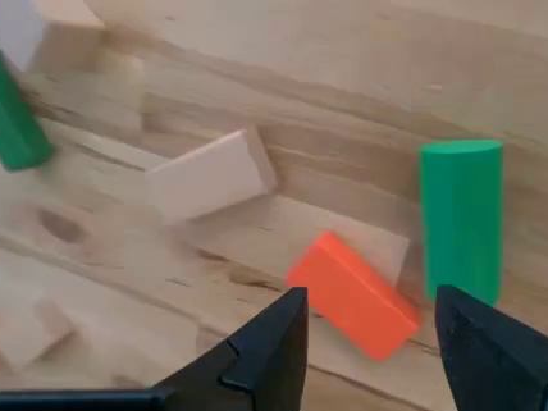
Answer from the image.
Input: gripper pushed 40 millimetres where it points... still short of the orange-red block at (x=352, y=296)?
Output: yes
Input: Is the arm lined up on the green cylinder block at (x=461, y=164), give or take 20 millimetres?
Output: no
Input: Along the gripper's forward direction, how far do the fingertips have left to the green cylinder block at (x=461, y=164)? Tell me briefly.
Output: About 48 millimetres along the axis.
